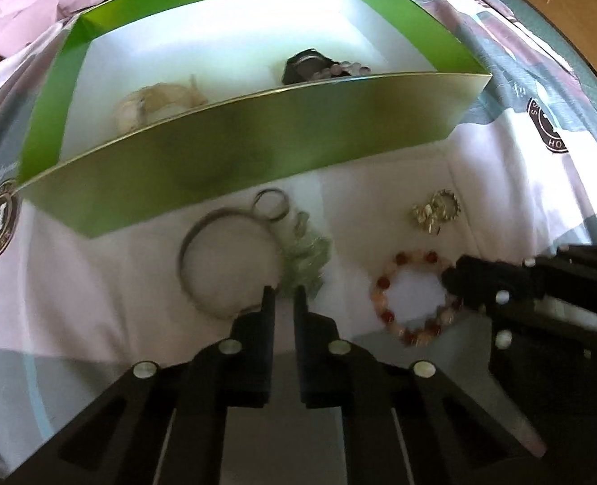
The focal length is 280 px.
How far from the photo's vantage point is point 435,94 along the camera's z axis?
12.5cm

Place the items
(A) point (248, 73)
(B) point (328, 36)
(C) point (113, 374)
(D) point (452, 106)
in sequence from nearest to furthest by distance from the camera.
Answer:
1. (C) point (113, 374)
2. (D) point (452, 106)
3. (A) point (248, 73)
4. (B) point (328, 36)

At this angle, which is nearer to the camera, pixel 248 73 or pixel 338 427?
pixel 338 427

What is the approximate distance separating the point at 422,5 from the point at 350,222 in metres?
0.409

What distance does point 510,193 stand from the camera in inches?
6.93

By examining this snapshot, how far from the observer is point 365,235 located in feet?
0.515

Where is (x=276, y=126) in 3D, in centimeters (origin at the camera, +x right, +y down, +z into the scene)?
(-0.9, -5.1, 11.5)

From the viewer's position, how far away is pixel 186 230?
150 mm

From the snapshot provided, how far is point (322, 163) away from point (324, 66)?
3.13 inches

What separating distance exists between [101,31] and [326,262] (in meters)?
0.288

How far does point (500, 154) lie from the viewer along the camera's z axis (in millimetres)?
187

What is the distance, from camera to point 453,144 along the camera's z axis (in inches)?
7.30

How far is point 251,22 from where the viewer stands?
0.214m

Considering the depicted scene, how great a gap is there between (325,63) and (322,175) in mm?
88

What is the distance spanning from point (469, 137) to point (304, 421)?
239 mm

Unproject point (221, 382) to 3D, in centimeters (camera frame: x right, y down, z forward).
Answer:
(-2.1, 3.9, 6.7)

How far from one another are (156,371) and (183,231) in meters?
0.097

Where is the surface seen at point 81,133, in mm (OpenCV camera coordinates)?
(-158, -77, 143)

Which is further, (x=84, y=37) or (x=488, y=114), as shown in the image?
(x=488, y=114)

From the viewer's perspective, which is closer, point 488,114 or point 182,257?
point 182,257

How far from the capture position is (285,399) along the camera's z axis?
12.7 centimetres

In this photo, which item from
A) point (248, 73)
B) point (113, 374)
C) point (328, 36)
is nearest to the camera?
point (113, 374)

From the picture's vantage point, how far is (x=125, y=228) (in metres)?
0.146
